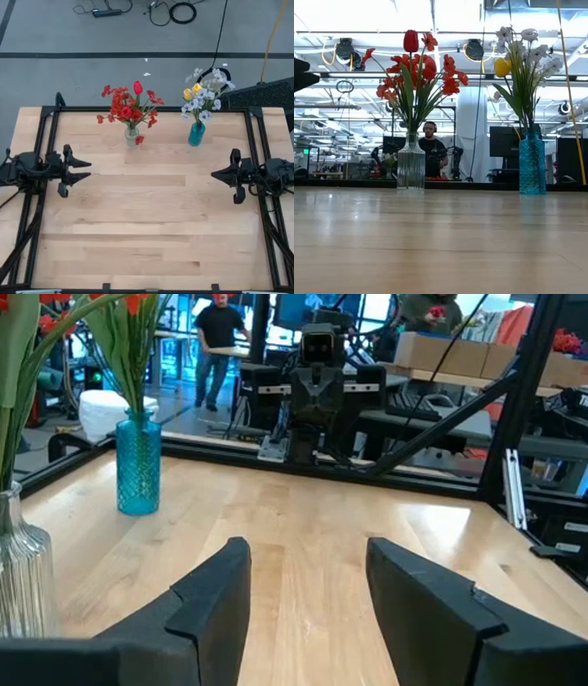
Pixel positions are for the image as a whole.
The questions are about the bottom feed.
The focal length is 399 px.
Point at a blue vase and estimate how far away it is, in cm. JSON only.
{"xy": [139, 464], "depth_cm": 50.0}
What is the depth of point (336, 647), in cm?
33.6
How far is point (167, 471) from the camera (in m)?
0.681
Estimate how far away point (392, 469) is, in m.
0.747
